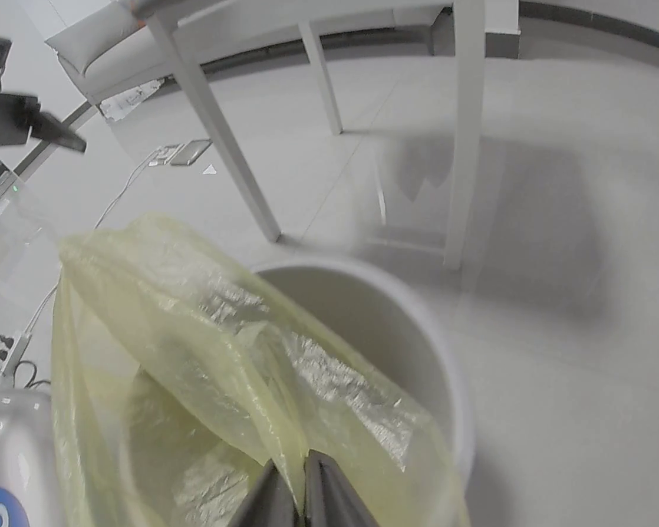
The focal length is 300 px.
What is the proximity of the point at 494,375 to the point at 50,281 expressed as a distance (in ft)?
3.901

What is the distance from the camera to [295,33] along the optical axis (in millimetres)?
1107

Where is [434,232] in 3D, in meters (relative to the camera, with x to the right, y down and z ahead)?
(0.179, -0.054, 0.513)

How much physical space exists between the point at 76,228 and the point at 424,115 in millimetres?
1197

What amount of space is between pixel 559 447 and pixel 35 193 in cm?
257.5

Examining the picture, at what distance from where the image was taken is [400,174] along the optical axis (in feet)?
2.052

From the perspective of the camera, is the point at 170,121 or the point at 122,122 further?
the point at 122,122

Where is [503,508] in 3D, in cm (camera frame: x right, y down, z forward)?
(20.5, 26.6, 25.6)

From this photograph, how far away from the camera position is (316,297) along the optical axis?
0.765 feet

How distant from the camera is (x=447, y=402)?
14.4 cm

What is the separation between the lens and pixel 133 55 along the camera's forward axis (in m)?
1.376

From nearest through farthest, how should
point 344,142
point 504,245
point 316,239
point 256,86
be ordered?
point 504,245 → point 316,239 → point 344,142 → point 256,86

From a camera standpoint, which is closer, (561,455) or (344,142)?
(561,455)

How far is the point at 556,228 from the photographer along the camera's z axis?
46.0cm

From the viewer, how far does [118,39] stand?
1.460 meters

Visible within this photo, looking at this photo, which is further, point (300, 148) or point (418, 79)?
point (418, 79)

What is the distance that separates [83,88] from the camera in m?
1.658

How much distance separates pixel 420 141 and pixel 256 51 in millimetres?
1481

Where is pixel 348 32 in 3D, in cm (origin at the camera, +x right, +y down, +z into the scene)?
(11.0, -111.5, 130.3)

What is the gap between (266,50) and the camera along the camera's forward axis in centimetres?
157.1

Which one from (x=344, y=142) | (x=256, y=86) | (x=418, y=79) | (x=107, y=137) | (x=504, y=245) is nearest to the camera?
(x=504, y=245)

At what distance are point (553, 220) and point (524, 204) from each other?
0.058 metres

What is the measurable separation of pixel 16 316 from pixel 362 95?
52.90 inches
